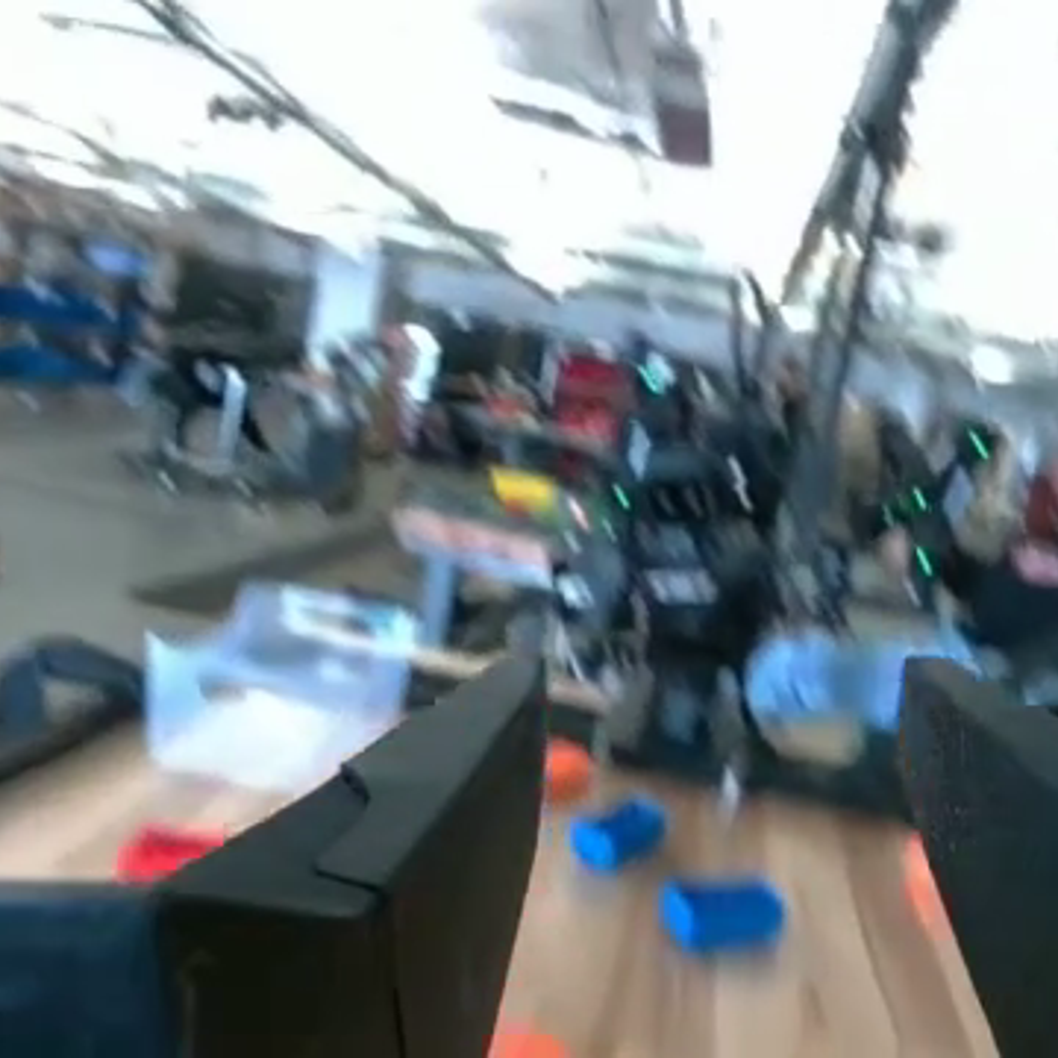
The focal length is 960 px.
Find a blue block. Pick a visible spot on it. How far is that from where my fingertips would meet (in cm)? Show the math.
Where the fingertips would meet: pixel (741, 703), depth ~ 11.0 cm
Blue block: pixel (721, 912), depth ~ 52.3 cm
Ahead = object depth - fingertip depth = 52.3 - 11.0 = 41.3 cm
Right of the fingertips ~ 2.7 cm
Down from the fingertips ~ 18.7 cm
Straight-line distance = sqrt(ahead**2 + right**2 + down**2) = sqrt(41.3**2 + 2.7**2 + 18.7**2) = 45.4 cm
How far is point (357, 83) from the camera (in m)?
4.622
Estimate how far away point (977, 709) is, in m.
0.090
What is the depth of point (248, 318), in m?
4.868
